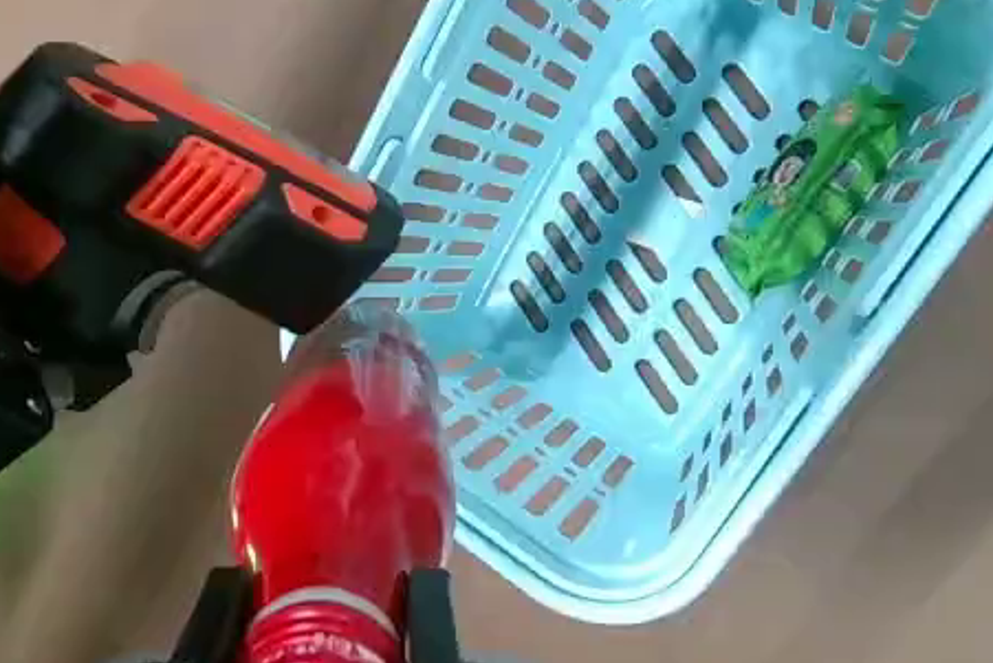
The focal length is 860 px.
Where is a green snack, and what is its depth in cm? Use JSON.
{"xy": [828, 168], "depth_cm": 43.1}
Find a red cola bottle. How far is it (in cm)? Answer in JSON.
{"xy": [344, 494], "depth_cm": 15.9}
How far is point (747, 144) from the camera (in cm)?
49.0
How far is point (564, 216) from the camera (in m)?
0.543
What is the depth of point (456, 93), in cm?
41.3
